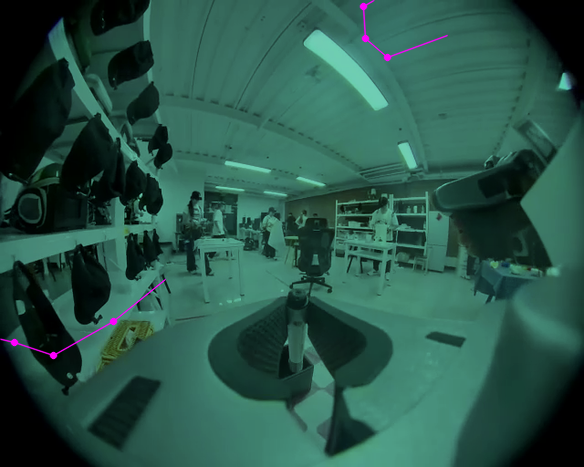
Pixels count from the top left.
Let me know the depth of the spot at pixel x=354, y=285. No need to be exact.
2.2 m.

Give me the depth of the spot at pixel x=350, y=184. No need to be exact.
4.9 m.

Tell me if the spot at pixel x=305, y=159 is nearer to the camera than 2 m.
No.

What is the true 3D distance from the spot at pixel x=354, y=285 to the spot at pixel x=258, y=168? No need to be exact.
3.5 m.

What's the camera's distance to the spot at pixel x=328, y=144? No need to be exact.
2.8 m.

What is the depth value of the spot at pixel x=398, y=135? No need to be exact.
2.0 m.

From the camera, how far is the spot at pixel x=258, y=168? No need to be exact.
3.3 m.

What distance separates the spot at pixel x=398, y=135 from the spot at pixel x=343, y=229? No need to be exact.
3.4 m.

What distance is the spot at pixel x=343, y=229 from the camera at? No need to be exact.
4.8 m.

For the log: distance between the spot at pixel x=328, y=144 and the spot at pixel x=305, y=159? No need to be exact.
1.0 m.

